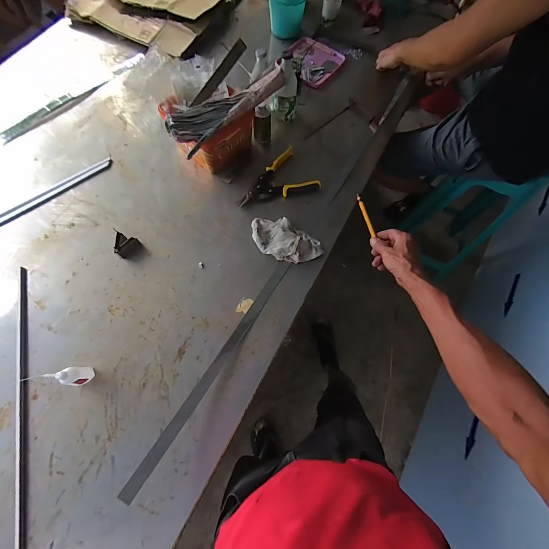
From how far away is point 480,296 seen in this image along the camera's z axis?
1362 millimetres

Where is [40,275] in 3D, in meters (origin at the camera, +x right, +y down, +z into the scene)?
(-0.561, 0.001, 0.653)

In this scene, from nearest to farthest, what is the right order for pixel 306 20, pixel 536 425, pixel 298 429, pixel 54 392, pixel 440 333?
pixel 536 425, pixel 440 333, pixel 54 392, pixel 306 20, pixel 298 429

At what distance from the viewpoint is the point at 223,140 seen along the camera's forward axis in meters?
0.686

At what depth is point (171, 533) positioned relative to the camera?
506mm

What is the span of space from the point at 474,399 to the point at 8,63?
4.938ft

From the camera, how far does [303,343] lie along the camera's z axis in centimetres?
138.3

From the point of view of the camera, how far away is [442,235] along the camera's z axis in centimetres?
160.2

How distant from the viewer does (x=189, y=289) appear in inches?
25.86

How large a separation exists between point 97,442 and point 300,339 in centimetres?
97.1

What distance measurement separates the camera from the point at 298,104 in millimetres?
872

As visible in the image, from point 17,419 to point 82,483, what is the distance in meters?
0.190

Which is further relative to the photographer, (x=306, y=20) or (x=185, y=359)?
(x=306, y=20)

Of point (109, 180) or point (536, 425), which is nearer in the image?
point (536, 425)

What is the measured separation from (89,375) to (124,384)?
0.238ft

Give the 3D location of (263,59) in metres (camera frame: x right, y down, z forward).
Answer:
(-0.029, -0.563, 0.712)

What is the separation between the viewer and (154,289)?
2.139ft

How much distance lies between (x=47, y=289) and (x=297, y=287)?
1.944ft

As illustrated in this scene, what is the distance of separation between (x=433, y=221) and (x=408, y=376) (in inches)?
35.94

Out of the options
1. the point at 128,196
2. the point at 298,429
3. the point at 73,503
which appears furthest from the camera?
the point at 298,429

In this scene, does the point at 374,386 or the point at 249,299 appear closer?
the point at 249,299

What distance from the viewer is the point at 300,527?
306 millimetres

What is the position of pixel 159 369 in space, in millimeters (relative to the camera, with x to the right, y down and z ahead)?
(-252, 207, 594)
